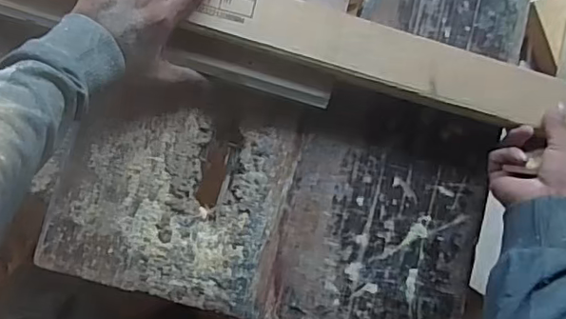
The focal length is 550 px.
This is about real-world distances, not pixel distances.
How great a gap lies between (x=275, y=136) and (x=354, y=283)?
17.3cm

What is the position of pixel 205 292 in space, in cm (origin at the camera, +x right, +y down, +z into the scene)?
(-8.0, 13.6, 56.2)

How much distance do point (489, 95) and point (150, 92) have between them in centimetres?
34.8

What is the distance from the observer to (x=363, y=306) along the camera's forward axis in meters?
0.595

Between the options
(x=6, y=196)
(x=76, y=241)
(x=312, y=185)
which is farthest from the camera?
(x=312, y=185)

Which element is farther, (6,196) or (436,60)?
(436,60)

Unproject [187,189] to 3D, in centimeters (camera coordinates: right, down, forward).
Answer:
(-10.0, 3.0, 56.1)

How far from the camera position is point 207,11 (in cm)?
52.0

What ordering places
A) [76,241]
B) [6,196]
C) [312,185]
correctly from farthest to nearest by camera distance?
[312,185] > [76,241] > [6,196]

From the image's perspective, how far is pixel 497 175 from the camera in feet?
1.970

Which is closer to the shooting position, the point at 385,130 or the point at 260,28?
the point at 260,28

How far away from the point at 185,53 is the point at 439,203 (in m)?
0.314

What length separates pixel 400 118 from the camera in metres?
0.606

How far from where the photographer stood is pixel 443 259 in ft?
2.023

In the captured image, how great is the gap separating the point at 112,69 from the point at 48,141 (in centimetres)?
10.2

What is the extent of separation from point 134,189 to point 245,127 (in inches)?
5.31

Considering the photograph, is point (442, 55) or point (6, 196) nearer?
point (6, 196)

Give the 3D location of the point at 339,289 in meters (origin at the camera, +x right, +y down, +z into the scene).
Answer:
(0.055, 0.133, 0.588)

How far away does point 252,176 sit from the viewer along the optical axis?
577mm

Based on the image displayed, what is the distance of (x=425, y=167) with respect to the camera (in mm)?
616

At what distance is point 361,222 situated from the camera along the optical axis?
23.50 inches

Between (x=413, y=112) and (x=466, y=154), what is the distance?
0.077 m

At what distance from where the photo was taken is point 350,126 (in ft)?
1.951
